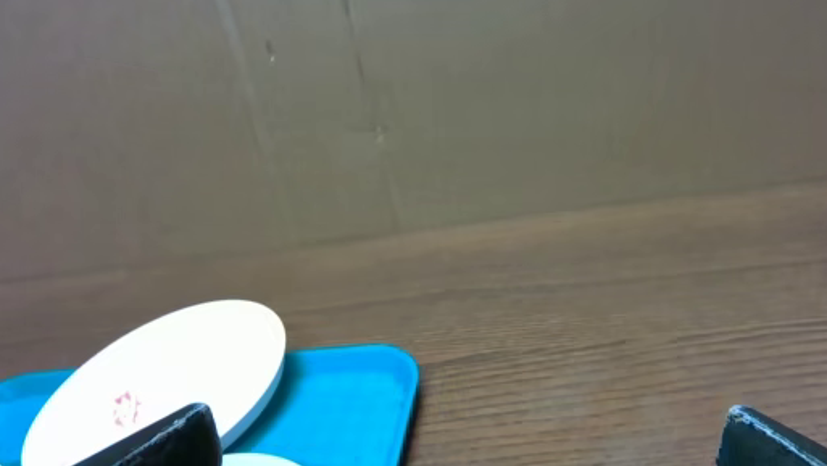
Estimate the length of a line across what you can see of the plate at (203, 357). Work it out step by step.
Actual size: about 18.6 cm
Opposite edges: (44, 407), (281, 363)
Apparent size = sqrt((281 - 44)^2 + (407 - 363)^2) = 241 px
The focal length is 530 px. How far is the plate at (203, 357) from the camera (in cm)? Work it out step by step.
Depth = focal length * actual size / apparent size = 530 * 18.6 / 241 = 40.9 cm
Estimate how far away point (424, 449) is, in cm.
33.1
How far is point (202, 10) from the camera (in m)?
0.564
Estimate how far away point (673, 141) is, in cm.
57.2
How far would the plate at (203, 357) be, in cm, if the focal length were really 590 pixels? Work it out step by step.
Depth = focal length * actual size / apparent size = 590 * 18.6 / 241 = 45.5 cm
